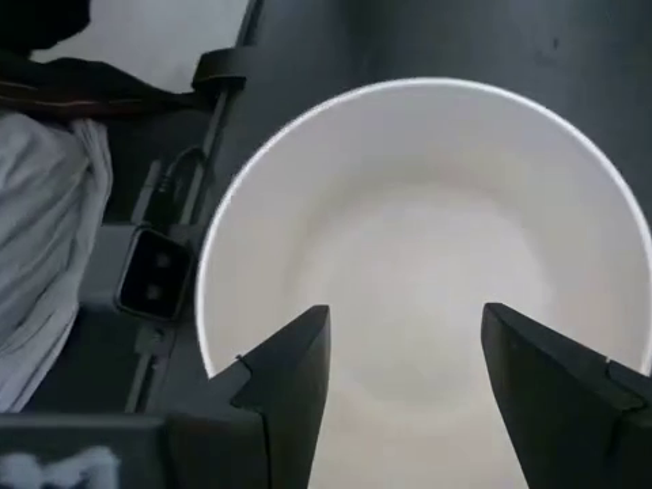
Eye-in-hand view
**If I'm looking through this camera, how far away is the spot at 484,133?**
7.0 in, roughly.

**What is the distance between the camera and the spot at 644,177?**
Estimated at 8.0 in.

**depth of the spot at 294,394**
Roughly 2.8 in from the viewpoint.

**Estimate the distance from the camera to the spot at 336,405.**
The camera is 8.3 in from the spot at 336,405.

